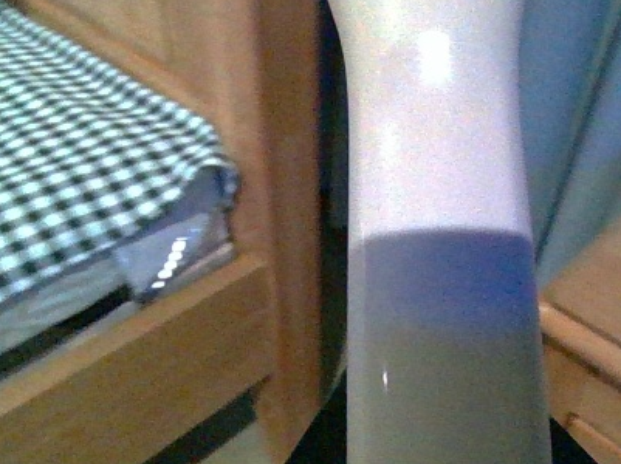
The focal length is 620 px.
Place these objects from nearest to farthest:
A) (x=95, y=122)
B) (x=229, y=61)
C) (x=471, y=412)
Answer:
(x=471, y=412)
(x=229, y=61)
(x=95, y=122)

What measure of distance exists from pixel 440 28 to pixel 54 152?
47.5 cm

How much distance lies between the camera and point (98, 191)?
46.7 cm

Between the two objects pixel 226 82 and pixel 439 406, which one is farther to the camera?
pixel 226 82

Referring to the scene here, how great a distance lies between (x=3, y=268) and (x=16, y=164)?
111 mm

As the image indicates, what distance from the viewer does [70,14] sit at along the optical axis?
639 millimetres

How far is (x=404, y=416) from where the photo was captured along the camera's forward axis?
0.068 m

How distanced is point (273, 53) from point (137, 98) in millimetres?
197

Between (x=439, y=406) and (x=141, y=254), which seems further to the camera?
(x=141, y=254)

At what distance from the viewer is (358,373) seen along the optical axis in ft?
0.241

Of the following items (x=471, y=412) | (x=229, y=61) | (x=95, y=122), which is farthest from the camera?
(x=95, y=122)

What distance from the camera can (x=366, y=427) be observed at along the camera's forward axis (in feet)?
0.230

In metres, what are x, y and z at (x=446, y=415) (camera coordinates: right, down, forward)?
(0.015, 0.020, 0.067)

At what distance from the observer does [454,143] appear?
0.080 m

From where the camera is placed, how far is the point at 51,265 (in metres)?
0.426

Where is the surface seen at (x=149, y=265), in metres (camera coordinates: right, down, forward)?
(-0.121, 0.025, 0.482)

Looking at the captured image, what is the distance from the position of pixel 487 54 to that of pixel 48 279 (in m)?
0.400

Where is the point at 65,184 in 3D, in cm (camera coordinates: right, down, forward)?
(-17.9, -3.5, 47.3)

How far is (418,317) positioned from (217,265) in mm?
473

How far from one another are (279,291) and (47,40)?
0.386 metres

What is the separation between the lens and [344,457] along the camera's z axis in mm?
81

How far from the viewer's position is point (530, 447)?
0.223 feet

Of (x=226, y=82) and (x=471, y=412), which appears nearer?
(x=471, y=412)
